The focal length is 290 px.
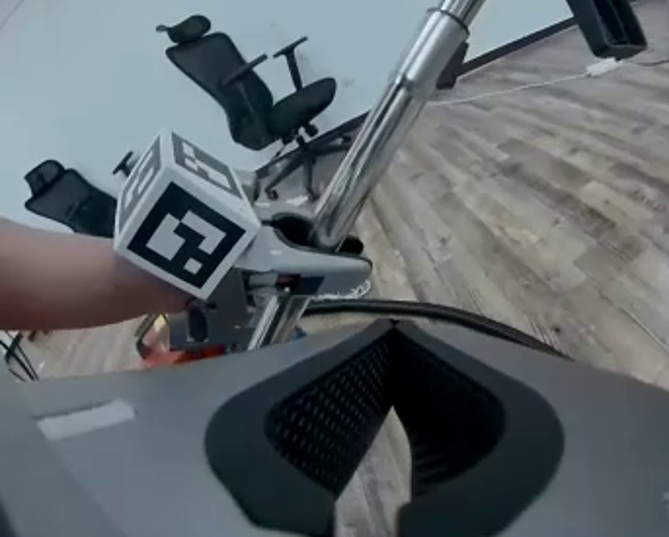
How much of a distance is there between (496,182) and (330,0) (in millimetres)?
1581

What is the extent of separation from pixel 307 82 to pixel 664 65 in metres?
2.204

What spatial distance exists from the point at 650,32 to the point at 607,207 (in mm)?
1898

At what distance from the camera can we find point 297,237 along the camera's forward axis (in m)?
0.291

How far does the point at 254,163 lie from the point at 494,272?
1.885 metres

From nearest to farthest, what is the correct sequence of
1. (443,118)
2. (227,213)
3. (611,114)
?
(227,213)
(611,114)
(443,118)

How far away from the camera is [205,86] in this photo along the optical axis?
4.212ft

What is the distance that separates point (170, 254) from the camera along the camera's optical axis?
0.573 ft

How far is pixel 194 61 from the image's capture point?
124.3cm

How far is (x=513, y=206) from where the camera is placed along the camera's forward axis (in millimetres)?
830

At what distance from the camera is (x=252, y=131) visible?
1.409m

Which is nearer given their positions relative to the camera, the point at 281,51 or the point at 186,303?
the point at 186,303

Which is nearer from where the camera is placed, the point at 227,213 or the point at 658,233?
the point at 227,213

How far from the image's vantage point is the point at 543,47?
142.0cm

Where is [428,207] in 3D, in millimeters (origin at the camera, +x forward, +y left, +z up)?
(1055, -348, 218)

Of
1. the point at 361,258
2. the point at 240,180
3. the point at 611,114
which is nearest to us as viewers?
the point at 240,180

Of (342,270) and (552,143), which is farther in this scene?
(552,143)

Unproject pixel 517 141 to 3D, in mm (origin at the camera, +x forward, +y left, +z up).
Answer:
(991, -760, 499)

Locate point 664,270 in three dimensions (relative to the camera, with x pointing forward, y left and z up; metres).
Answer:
(0.448, -0.751, -0.070)

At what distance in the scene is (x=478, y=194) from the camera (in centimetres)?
95.0

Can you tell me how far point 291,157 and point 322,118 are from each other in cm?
36.6

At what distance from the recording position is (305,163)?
164.0 centimetres

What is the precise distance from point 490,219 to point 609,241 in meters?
0.369
